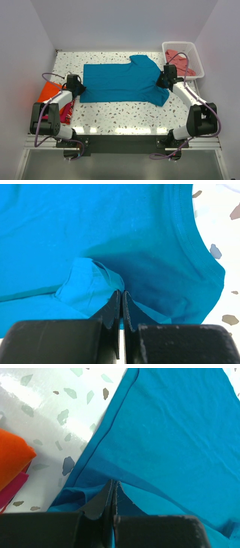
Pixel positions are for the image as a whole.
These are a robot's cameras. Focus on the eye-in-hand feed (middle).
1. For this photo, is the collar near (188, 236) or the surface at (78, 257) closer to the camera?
the collar near (188, 236)
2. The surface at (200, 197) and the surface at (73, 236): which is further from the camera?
the surface at (73, 236)
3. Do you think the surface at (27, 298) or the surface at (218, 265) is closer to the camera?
the surface at (218, 265)
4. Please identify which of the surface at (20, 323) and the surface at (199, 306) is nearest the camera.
the surface at (20, 323)
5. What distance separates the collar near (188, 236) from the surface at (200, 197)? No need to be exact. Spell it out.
forty-nine millimetres
